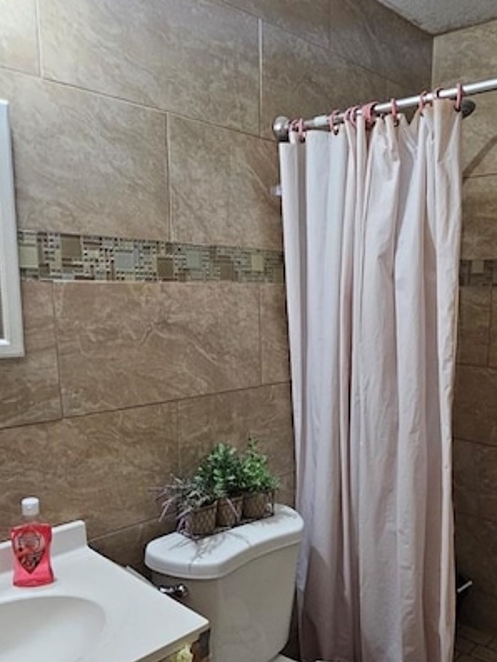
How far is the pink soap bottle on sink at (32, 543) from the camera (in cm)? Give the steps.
Opposite edges: (29, 496), (33, 588)
Real size ≈ 18.9 cm
Size in pixels = √((33 − 29)² + (588 − 496)²) = 92 px
Focal length ≈ 580 px
Depth = focal length × real size / size in pixels = 580 × 18.9 / 92 = 119.2 cm
